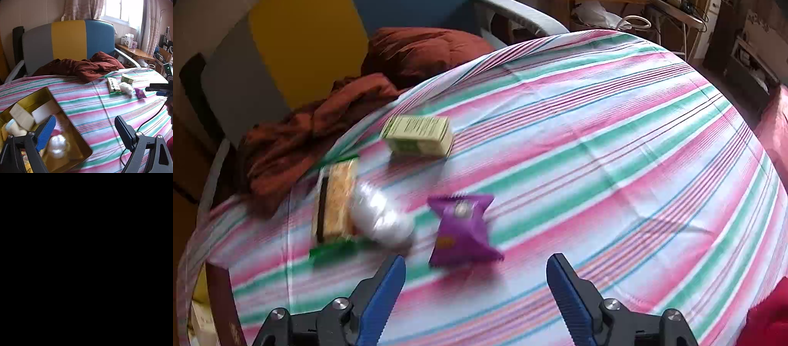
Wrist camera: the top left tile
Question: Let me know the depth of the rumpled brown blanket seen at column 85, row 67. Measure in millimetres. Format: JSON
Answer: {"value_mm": 401}

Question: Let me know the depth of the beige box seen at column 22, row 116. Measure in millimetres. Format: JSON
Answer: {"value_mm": 190}

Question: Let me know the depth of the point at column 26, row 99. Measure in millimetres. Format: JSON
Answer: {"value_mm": 256}

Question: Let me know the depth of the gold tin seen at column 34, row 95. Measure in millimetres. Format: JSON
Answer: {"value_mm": 273}

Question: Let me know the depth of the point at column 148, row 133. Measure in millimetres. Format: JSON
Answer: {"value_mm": 205}

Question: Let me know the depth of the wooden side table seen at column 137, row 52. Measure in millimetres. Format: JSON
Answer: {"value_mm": 936}

